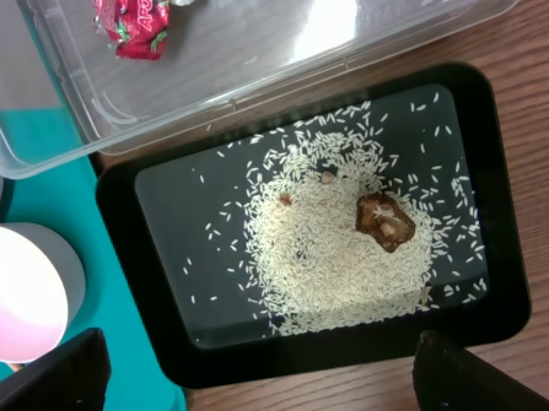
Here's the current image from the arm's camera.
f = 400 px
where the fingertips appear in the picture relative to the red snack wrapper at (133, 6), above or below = below
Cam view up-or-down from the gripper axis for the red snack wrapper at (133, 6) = up
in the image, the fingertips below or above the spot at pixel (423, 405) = above
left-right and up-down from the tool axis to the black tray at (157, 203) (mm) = 84 left, 61 down
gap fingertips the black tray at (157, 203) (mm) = 246
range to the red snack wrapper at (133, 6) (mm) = 240
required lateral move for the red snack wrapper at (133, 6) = left
